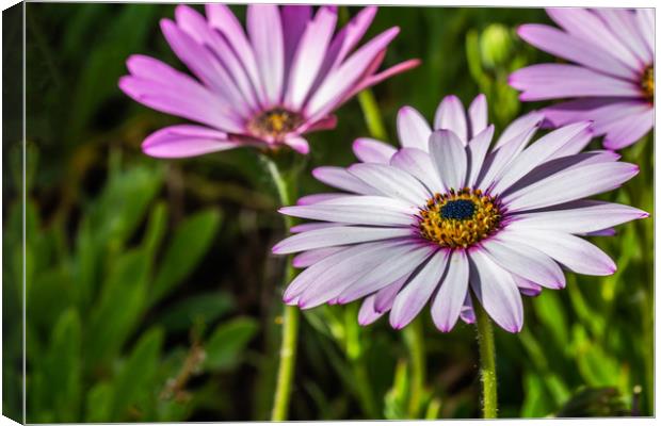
The green leaf @ <117, 307> has a depth from the camera of 42.0 cm.
Going straight from the green leaf @ <117, 307> to the pink petal @ <336, 238> covers 8.8 cm.
If the pink petal @ <336, 238> and the osteospermum flower @ <455, 223> were placed side by side, the bigger would be the osteospermum flower.
The breadth of the flower disc florets @ <460, 217> is about 1.5 cm.
